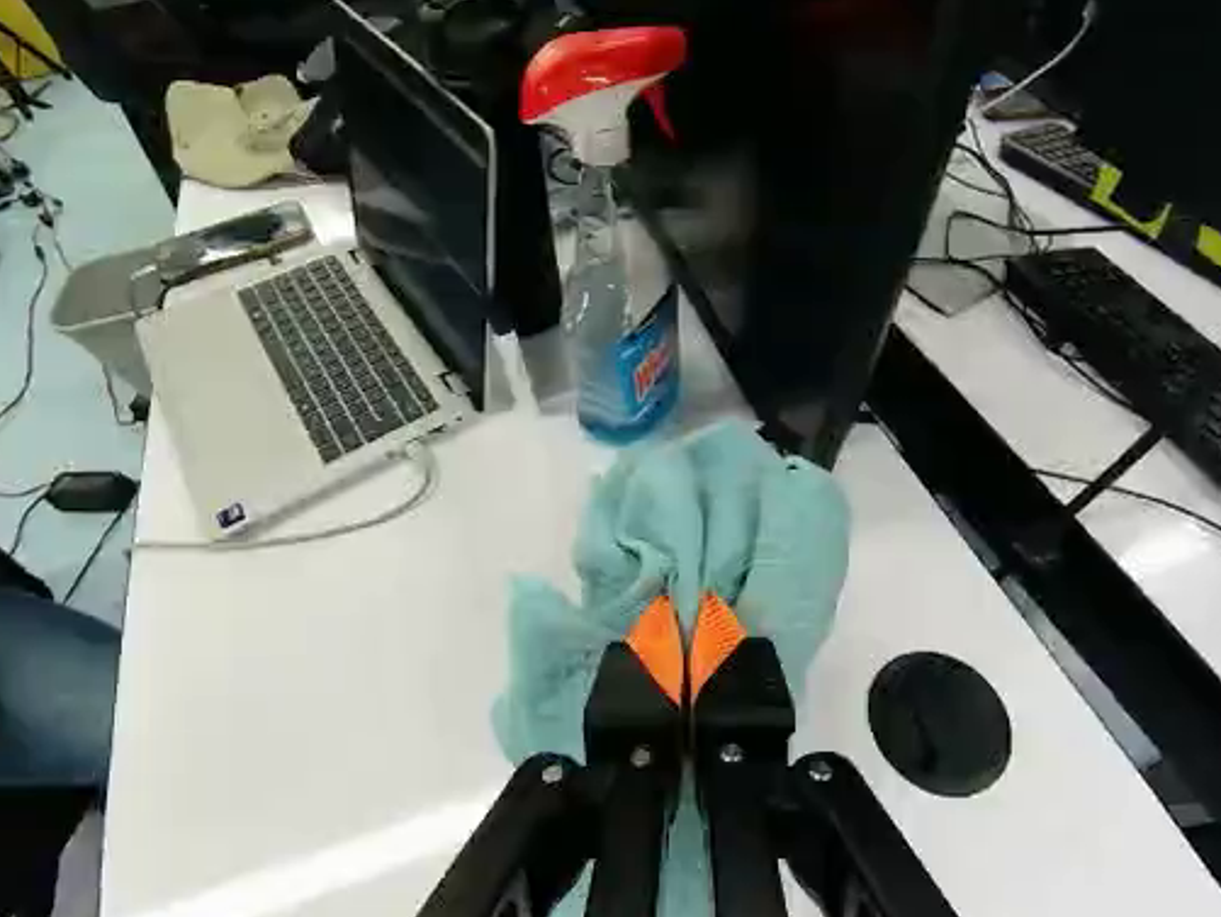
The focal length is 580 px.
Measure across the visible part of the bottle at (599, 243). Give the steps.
Physical size ≈ 26.2 cm
Opposite edges: (597, 436), (603, 30)
Size in the image = √((603 − 597)² + (436 − 30)²) = 406 px
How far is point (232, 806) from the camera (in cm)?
34.8
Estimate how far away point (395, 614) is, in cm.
41.8
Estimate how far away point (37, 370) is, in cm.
165.7
